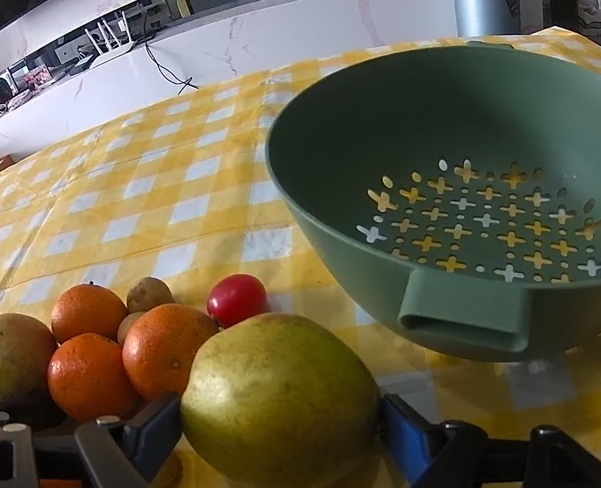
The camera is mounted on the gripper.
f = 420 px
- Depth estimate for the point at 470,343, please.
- 3.9 inches.
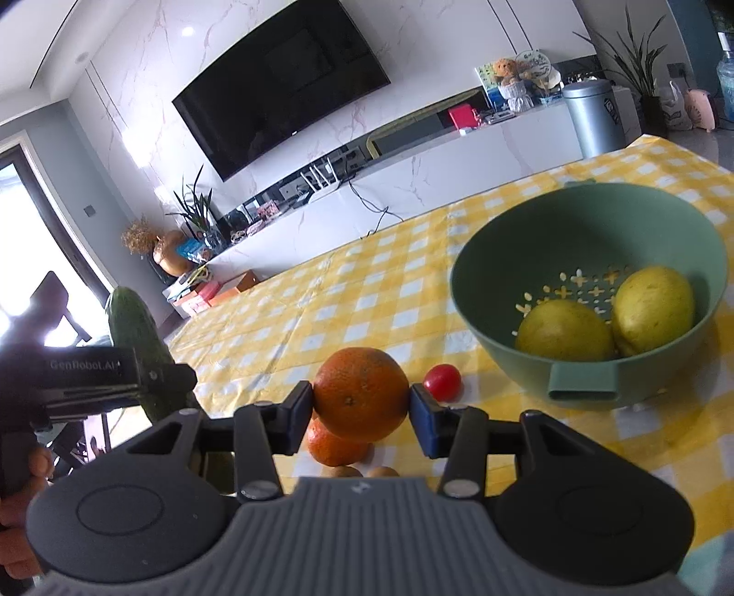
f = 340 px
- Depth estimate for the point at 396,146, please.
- 70.9 inches.
